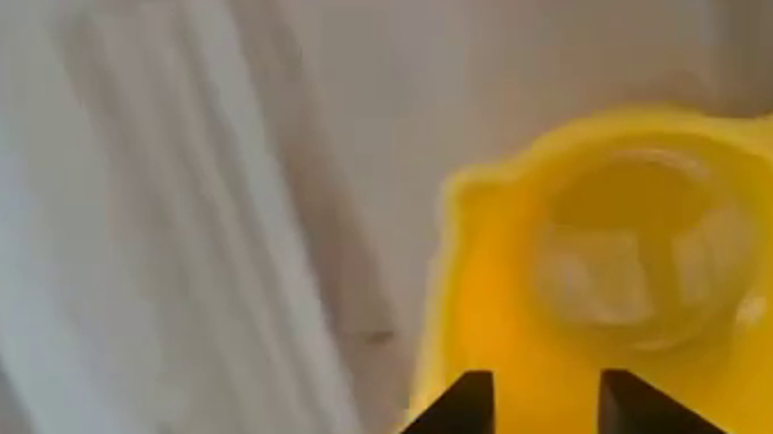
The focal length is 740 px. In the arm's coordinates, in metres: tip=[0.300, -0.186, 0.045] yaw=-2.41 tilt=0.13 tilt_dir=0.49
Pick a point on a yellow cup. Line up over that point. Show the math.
Yellow cup: at (655, 251)
Where the gripper would land: (566, 292)
Error right in the picture ≈ 0.019 m
Error up in the picture ≈ 0.010 m
Picture right, in the arm's axes = (cos(yaw), sin(yaw)) = (cos(-2.41), sin(-2.41)) = (-0.744, -0.668)
Picture up, in the arm's axes = (-sin(yaw), cos(yaw)) = (0.668, -0.744)
Move = error right * picture right + error up * picture up = 0.019 * (-0.744, -0.668) + 0.010 * (0.668, -0.744) = (-0.007, -0.020) m
New position = tip + move = (0.300, -0.186) + (-0.007, -0.020) = (0.293, -0.206) m
Distance to move = sqrt((-0.007)^2 + (-0.020)^2) = 0.021 m
Already lined up (within 0.02 m)? 0.021 >= 0.02, so no
